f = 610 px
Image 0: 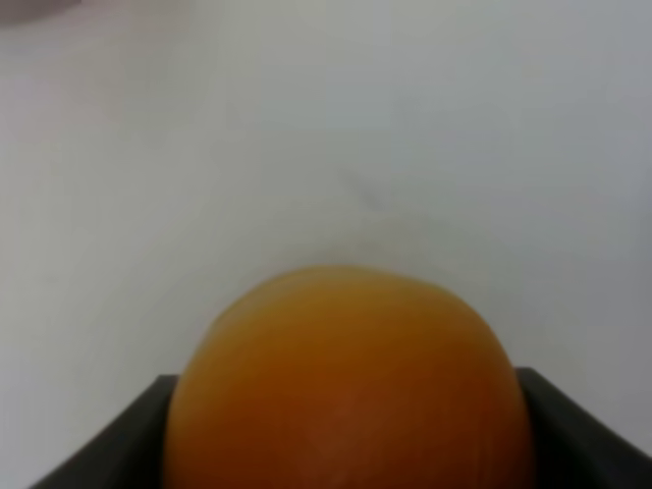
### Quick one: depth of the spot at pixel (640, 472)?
9.4 cm

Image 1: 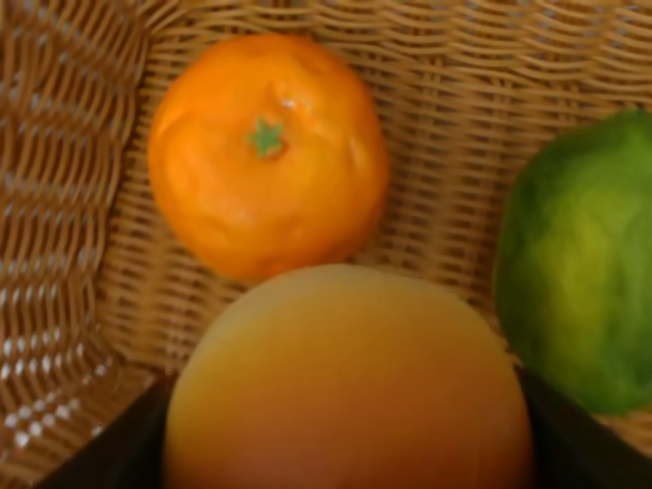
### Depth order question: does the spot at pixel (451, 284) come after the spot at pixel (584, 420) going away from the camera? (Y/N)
Y

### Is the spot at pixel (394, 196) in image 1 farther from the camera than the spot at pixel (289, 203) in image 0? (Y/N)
Y

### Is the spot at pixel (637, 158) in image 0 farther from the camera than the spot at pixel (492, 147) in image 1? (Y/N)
N

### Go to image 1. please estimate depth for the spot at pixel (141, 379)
22.3 cm

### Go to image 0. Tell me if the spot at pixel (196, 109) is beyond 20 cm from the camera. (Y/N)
N

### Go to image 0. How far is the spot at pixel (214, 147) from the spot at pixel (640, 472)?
9.9 cm

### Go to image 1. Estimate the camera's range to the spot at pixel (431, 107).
22.1 cm

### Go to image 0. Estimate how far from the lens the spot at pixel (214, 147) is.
13.3 cm

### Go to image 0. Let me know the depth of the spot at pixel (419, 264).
15.0 cm

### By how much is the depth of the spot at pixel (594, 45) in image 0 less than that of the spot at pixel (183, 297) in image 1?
8.9 cm

